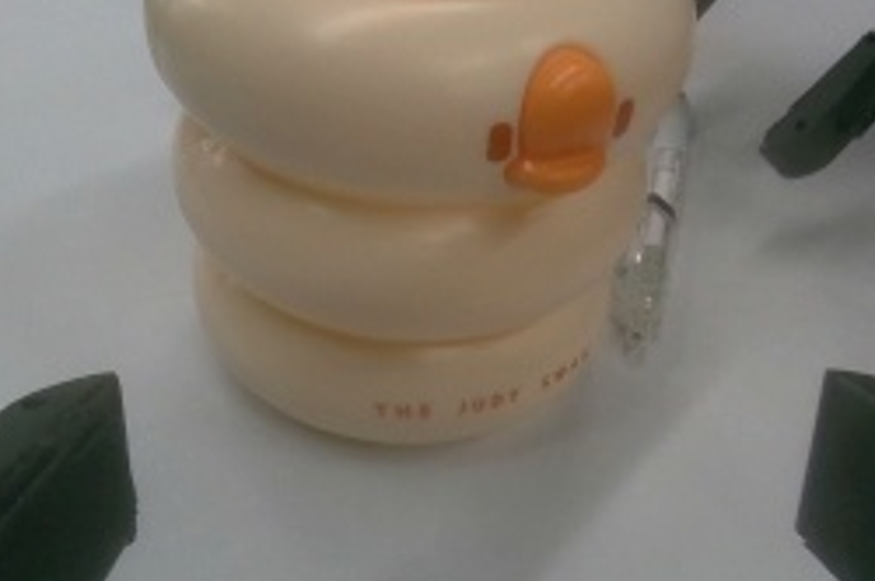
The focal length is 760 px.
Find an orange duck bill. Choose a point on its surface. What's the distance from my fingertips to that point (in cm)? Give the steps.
Where the fingertips would meet: at (457, 408), depth ≈ 11.4 cm
Orange duck bill: at (561, 110), depth ≈ 11.3 cm
Ahead = object depth - fingertip depth = 11.3 - 11.4 = -0.1 cm
Right of the fingertips ≈ 1.6 cm
Down from the fingertips ≈ -4.4 cm
Total distance = √(ahead² + right² + down²) = √((-0.1)² + 1.6² + (-4.4)²) = 4.7 cm
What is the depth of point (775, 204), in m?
0.26
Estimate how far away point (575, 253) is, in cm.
14.5
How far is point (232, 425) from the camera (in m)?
0.18
